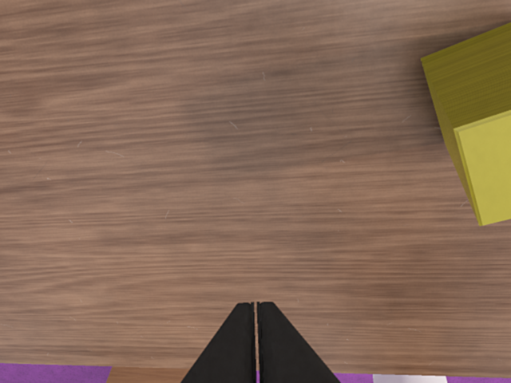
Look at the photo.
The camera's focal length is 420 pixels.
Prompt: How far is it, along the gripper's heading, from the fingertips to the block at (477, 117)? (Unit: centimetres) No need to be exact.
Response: 4

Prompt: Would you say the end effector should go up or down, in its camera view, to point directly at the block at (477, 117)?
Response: up

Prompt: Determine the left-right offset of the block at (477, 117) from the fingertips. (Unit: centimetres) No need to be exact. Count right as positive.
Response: +7

